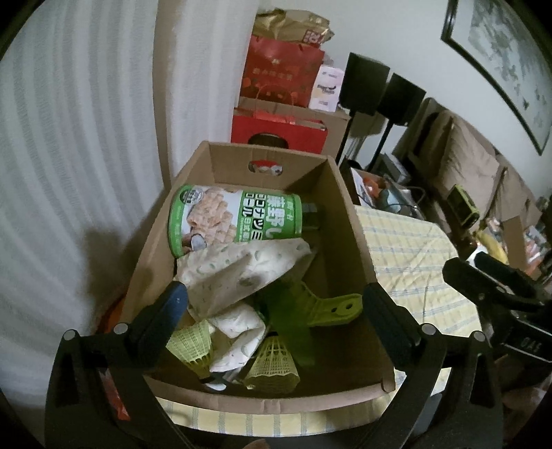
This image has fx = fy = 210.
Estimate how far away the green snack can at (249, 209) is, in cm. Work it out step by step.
Physical size ≈ 13.9 cm
Opposite edges: (168, 223), (300, 201)
Apparent size = √((300 - 168)² + (223 - 201)²) = 134 px
Distance from the camera = focal length × physical size / apparent size = 210 × 13.9 / 134 = 21.8 cm
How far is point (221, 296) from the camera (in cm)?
17.3
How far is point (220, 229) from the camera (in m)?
0.201
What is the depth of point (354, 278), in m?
0.204
